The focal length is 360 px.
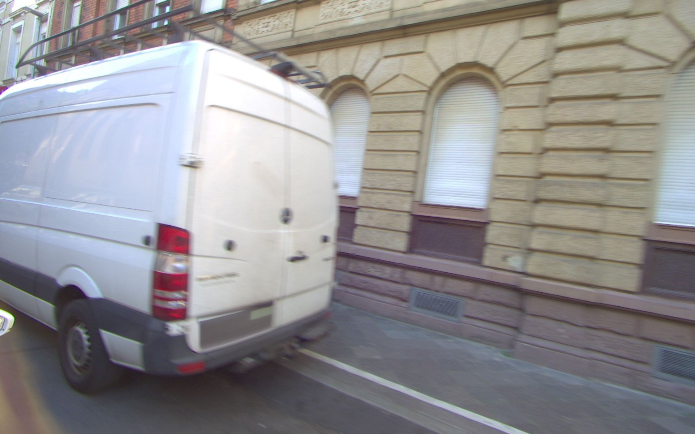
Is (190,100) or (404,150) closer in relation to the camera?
(190,100)

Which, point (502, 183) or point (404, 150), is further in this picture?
point (404, 150)

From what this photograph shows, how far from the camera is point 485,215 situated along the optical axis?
16.7 ft

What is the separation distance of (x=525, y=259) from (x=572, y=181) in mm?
1087

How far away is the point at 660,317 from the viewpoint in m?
3.81

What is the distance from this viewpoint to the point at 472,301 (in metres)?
5.02

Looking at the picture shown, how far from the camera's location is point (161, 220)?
2.20 meters

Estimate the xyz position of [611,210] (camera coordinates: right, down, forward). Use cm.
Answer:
(305, -18, 416)

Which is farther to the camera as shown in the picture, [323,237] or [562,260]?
[562,260]

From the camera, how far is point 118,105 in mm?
2602

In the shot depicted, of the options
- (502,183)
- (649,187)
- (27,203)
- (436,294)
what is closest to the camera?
(27,203)

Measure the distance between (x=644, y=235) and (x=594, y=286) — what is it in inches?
29.1

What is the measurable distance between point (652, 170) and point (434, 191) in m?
2.68

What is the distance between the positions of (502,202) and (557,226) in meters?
0.77

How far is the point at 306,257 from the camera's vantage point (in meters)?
3.19

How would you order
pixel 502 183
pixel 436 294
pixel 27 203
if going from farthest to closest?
pixel 436 294, pixel 502 183, pixel 27 203

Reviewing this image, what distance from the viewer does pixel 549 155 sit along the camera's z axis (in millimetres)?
4462

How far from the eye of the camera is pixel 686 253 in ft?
12.9

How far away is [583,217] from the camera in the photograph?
420cm

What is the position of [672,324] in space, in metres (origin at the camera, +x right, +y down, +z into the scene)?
(3.47, 1.02, 3.83)

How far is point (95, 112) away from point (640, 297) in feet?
18.5

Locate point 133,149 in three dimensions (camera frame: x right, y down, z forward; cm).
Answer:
(-148, -51, 245)

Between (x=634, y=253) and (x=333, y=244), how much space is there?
3.38 m
